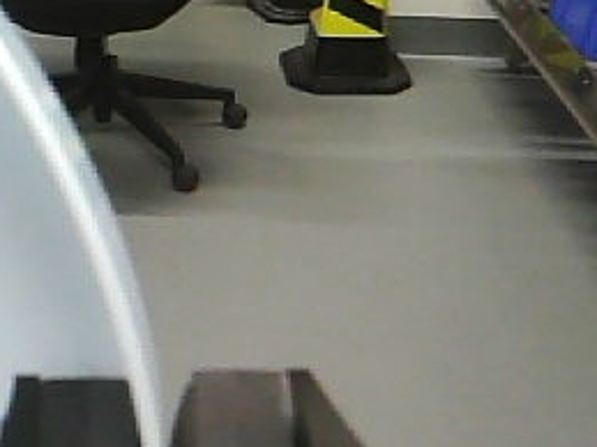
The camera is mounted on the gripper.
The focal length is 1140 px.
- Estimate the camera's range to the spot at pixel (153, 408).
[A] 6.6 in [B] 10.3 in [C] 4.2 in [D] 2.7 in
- [C]
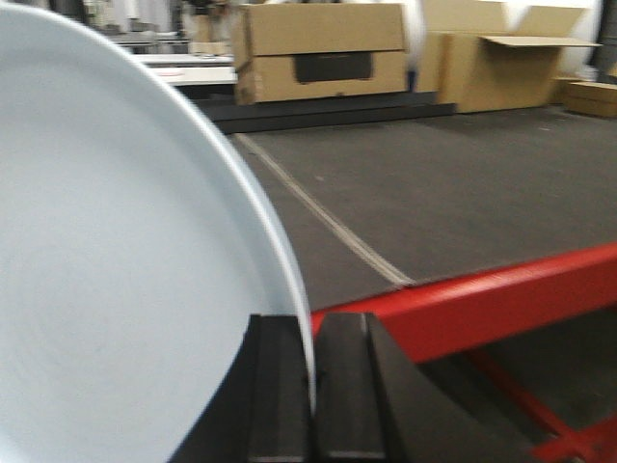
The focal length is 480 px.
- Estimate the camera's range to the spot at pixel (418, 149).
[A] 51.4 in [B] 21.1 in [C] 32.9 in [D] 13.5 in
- [A]
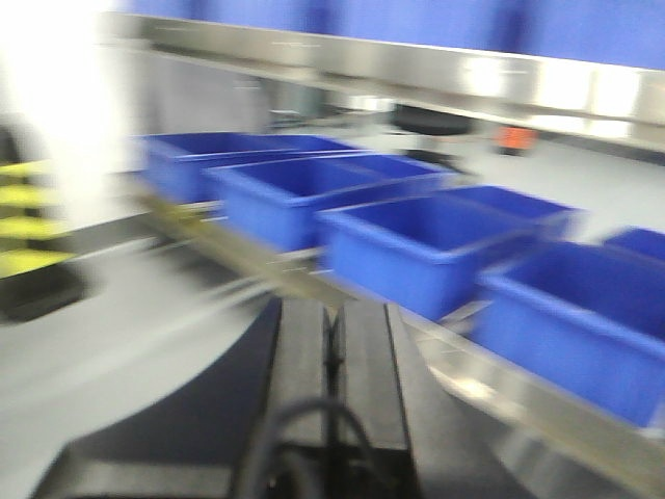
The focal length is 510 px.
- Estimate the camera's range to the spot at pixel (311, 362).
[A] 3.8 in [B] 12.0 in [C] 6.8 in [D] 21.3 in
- [A]
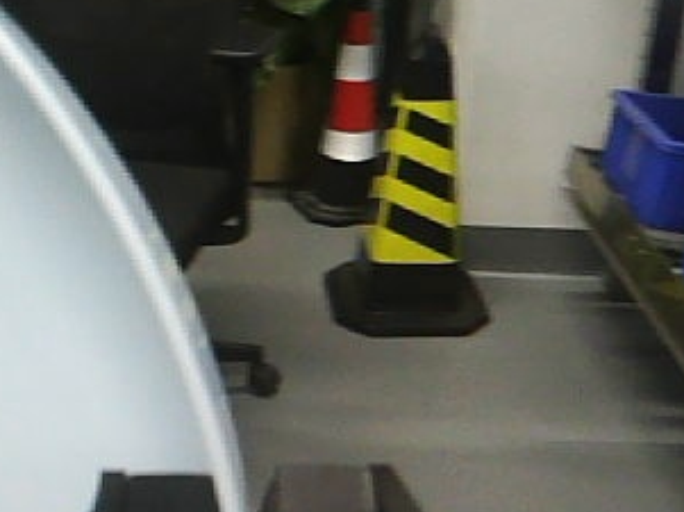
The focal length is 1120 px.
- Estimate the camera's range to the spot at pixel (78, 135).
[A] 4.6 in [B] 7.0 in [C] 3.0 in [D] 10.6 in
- [A]
